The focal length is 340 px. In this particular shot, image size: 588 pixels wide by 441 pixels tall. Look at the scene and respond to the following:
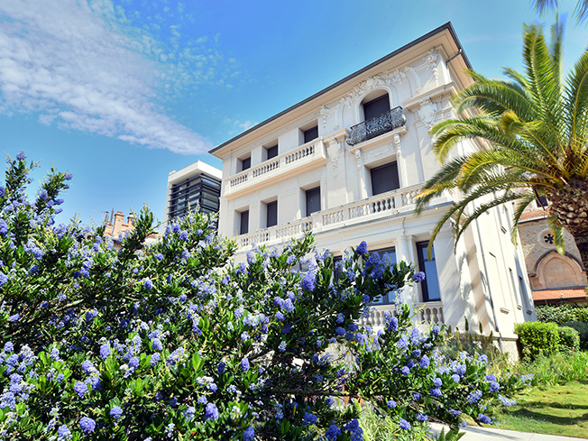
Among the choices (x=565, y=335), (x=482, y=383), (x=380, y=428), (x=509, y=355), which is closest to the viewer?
(x=482, y=383)

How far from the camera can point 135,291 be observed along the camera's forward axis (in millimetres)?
3368

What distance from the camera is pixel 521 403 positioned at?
26.2ft

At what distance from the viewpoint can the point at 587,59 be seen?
7317mm

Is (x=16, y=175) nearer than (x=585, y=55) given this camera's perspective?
Yes

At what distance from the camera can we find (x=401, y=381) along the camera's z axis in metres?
3.07

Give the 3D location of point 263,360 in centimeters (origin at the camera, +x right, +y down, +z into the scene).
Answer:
(-28, 130, 318)

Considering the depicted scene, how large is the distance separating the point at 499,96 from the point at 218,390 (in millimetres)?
9154

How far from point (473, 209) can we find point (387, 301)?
487 cm

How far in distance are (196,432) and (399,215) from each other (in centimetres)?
1019

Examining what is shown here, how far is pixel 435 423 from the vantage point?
685cm

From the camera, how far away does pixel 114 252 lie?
3.52m

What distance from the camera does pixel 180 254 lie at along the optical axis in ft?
12.4

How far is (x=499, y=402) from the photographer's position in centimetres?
342

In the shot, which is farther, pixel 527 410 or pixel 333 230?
pixel 333 230

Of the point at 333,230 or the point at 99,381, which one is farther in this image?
the point at 333,230

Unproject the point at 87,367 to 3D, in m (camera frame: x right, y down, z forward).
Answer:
(-1.41, 1.00, 2.30)

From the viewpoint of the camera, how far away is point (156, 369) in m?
2.35

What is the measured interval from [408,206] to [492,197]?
23.1 ft

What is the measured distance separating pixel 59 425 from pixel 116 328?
3.59 feet

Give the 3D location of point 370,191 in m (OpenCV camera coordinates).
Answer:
(3.06, -1.17, 13.83)

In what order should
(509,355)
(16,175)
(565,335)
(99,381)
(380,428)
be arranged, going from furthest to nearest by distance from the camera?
(565,335), (509,355), (380,428), (16,175), (99,381)

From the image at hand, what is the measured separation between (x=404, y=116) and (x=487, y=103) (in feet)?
15.6
